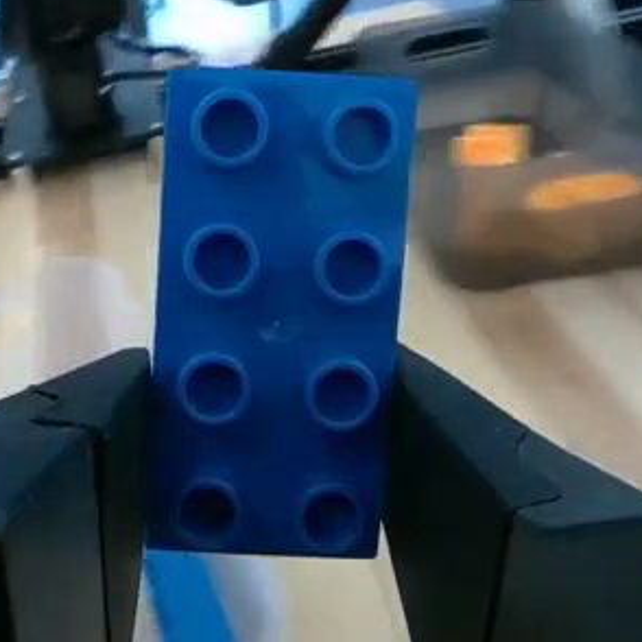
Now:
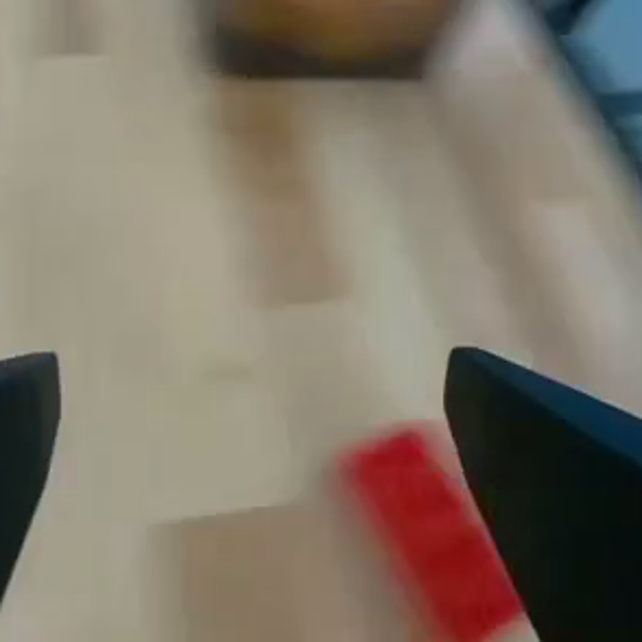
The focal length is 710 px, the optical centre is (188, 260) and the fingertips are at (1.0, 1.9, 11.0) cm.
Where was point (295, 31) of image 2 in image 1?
[532, 244]
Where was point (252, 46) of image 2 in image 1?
[496, 264]
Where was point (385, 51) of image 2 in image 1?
[615, 245]
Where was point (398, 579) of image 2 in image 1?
out of view
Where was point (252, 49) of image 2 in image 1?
[497, 266]
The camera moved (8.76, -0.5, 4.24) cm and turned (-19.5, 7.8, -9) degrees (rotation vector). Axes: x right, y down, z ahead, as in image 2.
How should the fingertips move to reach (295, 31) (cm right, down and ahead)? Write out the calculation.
Same point in image 1: (532, 244)
Lens distortion: small
Without the rotation = (532, 244) rotated by (19.5, -7.8, 9) degrees = (451, 48)
Disparity in x = 451 − 295 = 156 px
Pixels from centre = 451 − 188 = 263 px
Depth = (focal length × move right − pixels from centre × move ahead) / disparity = (710 × 8.76 − 263 × 4.24) / 156 = (6219.6 − 1115.12) / 156 = 5104.48 / 156 = 32.7 cm
Right of the camera = (x − centre x) × depth / focal length = (295 − 188) × 32.7 / 710 = 4.9 cm
Down from the camera = (y − centre y) × depth / focal length = (31 − 260) × 32.7 / 710 = -10.5 cm
Offset = (right, down, depth) − fingertips = (4.9, -10.5, 32.7) − (1.0, 1.9, 11.0) = (3.9, -12.4, 21.7) cm
Between the fingers? no
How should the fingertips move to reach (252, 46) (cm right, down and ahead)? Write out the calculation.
Same point in image 1: (496, 264)
Lens distortion: small
Without the rotation = (496, 264) rotated by (19.5, -7.8, 9) degrees = (412, 62)
Disparity in x = 412 − 252 = 160 px
Pixels from centre = 412 − 188 = 224 px
Depth = (focal length × move right − pixels from centre × move ahead) / disparity = (710 × 8.76 − 224 × 4.24) / 160 = (6219.6 − 949.76) / 160 = 5269.84 / 160 = 32.9 cm
Right of the camera = (x − centre x) × depth / focal length = (252 − 188) × 32.9 / 710 = 3.0 cm
Down from the camera = (y − centre y) × depth / focal length = (46 − 260) × 32.9 / 710 = -9.9 cm
Offset = (right, down, depth) − fingertips = (3.0, -9.9, 32.9) − (1.0, 1.9, 11.0) = (2.0, -11.8, 21.9) cm
Between the fingers? no
